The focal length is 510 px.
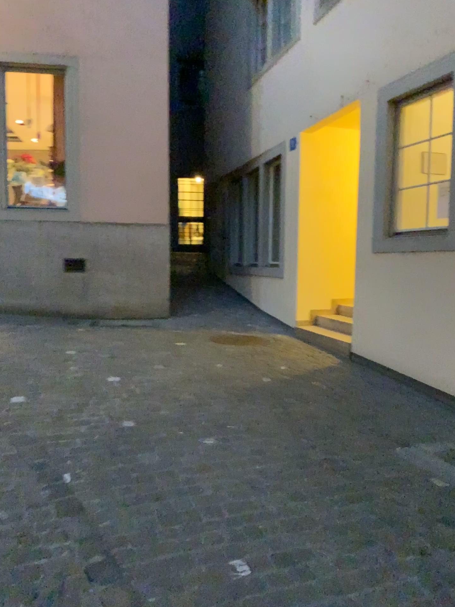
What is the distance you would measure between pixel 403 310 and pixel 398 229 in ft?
2.53

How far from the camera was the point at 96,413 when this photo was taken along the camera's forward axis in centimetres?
347

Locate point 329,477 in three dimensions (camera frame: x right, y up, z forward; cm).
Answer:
(56, -95, 277)

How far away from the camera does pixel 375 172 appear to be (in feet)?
15.4

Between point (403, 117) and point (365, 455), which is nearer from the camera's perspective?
point (365, 455)

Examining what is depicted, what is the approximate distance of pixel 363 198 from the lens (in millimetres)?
4830

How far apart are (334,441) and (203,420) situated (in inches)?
34.8

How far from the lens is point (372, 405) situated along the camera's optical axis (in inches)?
154

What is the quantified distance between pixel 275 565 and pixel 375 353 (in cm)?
309

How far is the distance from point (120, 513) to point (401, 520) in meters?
1.30

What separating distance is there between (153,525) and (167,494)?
0.89 feet

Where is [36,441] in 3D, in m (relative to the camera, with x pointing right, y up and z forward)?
(-1.12, -0.81, 2.99)

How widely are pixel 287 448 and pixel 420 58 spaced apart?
10.9ft

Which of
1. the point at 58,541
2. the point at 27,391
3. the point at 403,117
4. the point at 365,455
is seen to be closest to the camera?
the point at 58,541

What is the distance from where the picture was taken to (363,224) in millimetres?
4891

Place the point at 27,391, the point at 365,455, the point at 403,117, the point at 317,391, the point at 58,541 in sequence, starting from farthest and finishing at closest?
the point at 403,117 → the point at 317,391 → the point at 27,391 → the point at 365,455 → the point at 58,541

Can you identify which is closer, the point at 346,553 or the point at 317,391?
the point at 346,553

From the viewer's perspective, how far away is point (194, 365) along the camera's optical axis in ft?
15.4

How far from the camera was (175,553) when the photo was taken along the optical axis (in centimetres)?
207

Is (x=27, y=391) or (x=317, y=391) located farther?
(x=317, y=391)

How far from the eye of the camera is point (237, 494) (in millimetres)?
2560

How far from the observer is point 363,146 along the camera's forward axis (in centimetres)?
480

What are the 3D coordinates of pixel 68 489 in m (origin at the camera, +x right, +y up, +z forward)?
(-0.79, -0.91, 2.51)
